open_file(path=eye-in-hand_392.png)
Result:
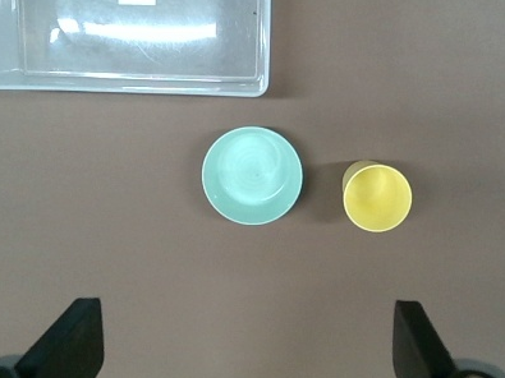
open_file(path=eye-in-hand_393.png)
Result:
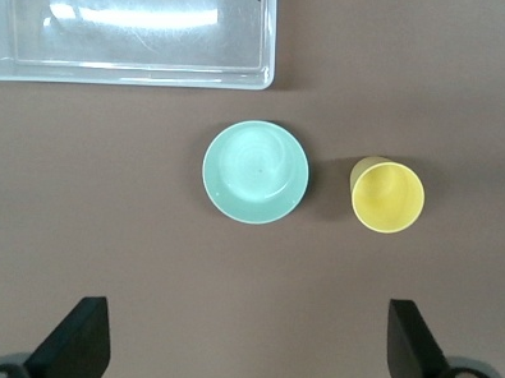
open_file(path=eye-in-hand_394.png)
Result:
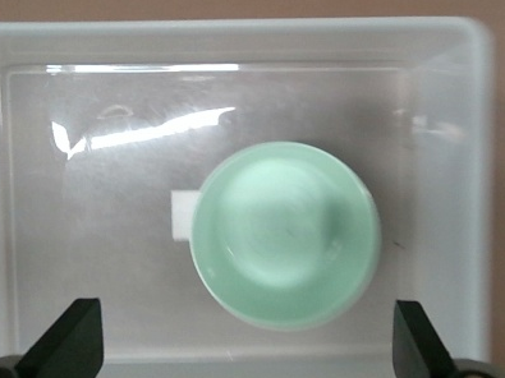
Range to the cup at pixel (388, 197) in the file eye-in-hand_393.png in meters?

0.576

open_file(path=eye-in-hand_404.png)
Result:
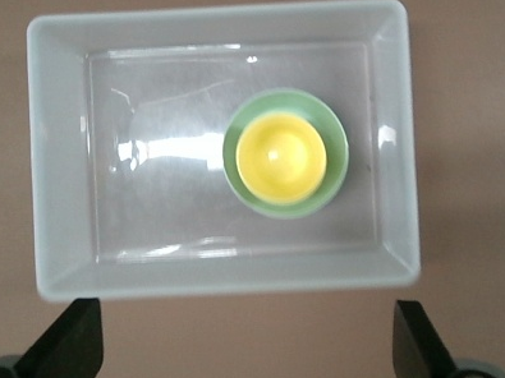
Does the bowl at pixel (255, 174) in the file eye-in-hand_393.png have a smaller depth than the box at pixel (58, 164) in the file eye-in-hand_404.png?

no

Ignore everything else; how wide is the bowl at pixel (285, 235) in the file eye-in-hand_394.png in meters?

0.134

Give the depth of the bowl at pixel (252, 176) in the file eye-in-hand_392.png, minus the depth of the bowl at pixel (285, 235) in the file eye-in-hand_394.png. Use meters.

0.265

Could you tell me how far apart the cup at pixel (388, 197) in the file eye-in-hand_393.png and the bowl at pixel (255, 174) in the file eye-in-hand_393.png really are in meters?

0.160

